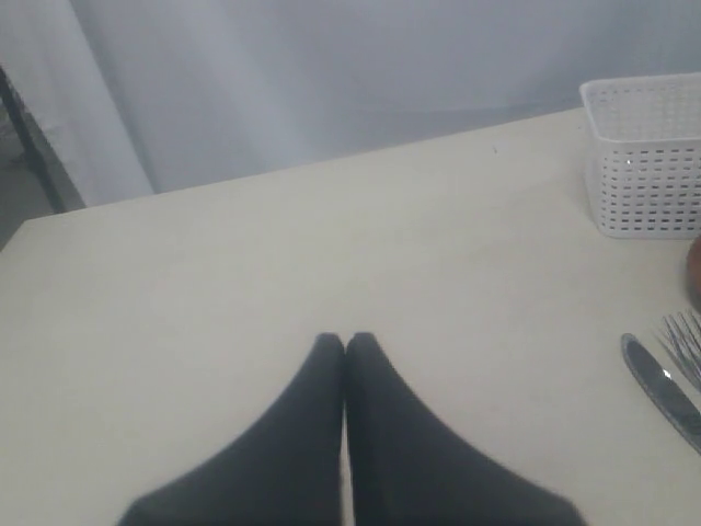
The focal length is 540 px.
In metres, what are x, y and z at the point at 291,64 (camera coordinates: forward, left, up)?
(0.764, 0.080, 0.247)

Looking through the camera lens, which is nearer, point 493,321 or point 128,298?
point 493,321

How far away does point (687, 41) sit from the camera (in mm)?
751

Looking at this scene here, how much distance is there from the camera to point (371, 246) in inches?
20.02

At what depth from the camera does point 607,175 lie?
1.401 ft

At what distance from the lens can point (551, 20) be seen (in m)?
0.74

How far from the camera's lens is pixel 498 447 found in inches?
12.20

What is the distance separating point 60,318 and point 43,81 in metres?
0.39

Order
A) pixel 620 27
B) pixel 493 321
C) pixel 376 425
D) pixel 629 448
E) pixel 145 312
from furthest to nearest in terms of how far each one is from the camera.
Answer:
pixel 620 27, pixel 145 312, pixel 493 321, pixel 629 448, pixel 376 425

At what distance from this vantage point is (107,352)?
44.6 cm

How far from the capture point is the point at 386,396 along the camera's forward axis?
3.40 inches

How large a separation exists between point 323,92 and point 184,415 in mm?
540

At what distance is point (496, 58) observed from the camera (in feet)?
2.52

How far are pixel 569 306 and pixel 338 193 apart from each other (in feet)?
0.97

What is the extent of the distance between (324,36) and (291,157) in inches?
7.18

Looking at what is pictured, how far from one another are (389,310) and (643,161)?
223mm

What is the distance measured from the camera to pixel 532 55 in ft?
2.51

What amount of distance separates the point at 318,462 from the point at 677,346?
353mm

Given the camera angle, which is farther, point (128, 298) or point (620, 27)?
point (620, 27)

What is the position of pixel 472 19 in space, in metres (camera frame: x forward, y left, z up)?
(0.737, -0.169, 0.298)

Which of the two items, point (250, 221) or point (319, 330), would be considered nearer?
point (319, 330)

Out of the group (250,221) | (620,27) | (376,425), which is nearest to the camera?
(376,425)

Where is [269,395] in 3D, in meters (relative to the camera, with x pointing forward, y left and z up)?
(0.371, 0.054, -0.107)
